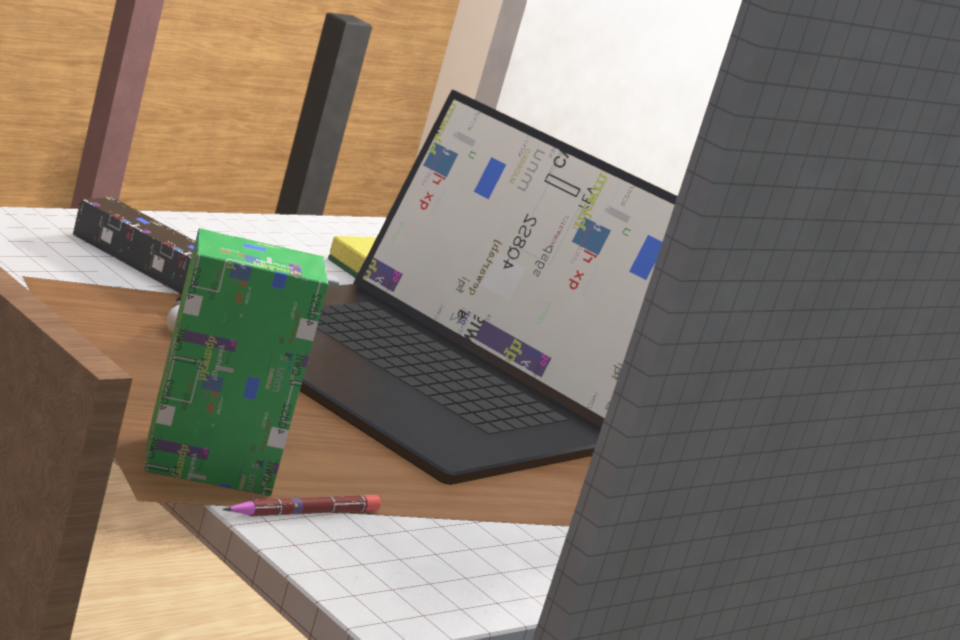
Measured end to end, the box at (x=235, y=362) is approximately 0.6 ft.
A gripper closing on the box at (x=235, y=362) needs an opening of about 0.3 ft.
Along the camera's viewing axis, the box at (x=235, y=362) is 4.4 ft out.
The image puts the laptop at (x=491, y=301) at a depth of 5.8 ft.
